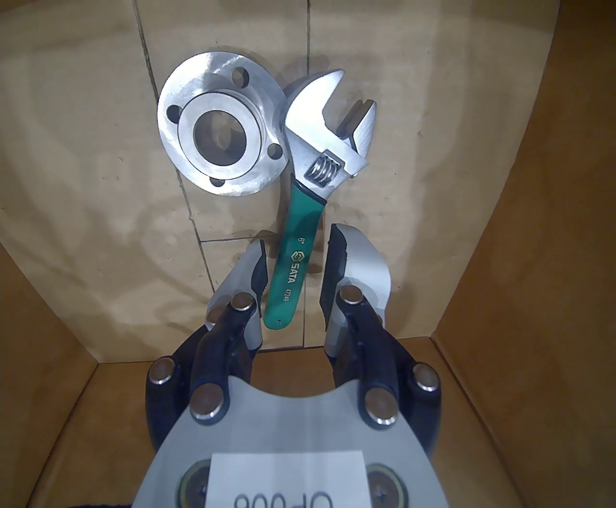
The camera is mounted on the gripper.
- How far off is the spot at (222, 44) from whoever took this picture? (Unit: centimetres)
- 8.1 centimetres
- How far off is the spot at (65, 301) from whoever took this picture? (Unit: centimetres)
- 14.3 centimetres
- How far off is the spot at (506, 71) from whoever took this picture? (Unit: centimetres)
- 9.2 centimetres
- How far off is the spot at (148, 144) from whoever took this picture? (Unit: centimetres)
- 9.8 centimetres
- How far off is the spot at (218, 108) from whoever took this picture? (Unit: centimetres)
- 8.4 centimetres
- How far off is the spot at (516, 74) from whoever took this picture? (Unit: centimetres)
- 9.2 centimetres
